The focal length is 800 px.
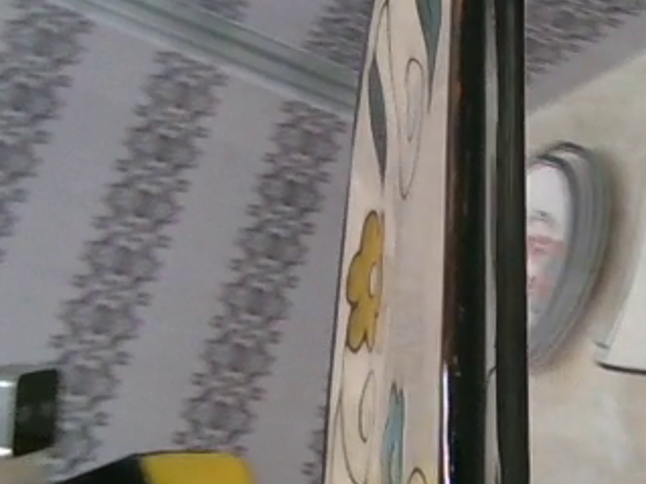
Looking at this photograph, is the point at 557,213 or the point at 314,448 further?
the point at 314,448

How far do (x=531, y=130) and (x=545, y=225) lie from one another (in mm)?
201

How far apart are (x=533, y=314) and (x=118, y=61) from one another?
49.0cm

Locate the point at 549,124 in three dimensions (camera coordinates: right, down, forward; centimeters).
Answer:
(22.3, -11.6, 76.5)

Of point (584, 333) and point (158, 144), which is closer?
point (584, 333)

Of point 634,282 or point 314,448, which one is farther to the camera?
point 314,448

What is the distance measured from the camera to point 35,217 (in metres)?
0.80

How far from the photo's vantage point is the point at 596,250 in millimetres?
564

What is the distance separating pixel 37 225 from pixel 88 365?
0.459 feet

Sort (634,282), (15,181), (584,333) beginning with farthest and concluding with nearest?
(15,181), (584,333), (634,282)

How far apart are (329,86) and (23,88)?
11.55 inches

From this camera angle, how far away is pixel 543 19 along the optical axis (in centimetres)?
63.9

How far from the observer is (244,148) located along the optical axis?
2.800 feet

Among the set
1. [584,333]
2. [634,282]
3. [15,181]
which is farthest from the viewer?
[15,181]

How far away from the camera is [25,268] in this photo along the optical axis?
0.79 metres

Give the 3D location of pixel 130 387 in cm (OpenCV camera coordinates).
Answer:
(-18.2, 14.1, 80.2)

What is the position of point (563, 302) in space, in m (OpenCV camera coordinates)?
(0.177, 0.045, 0.568)

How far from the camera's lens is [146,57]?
838 mm

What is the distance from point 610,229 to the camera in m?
0.59

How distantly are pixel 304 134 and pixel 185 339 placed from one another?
0.25 metres

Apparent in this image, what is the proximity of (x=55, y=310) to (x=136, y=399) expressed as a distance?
0.370 ft

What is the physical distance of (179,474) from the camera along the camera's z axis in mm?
455

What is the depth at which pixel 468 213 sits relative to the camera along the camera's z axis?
78mm
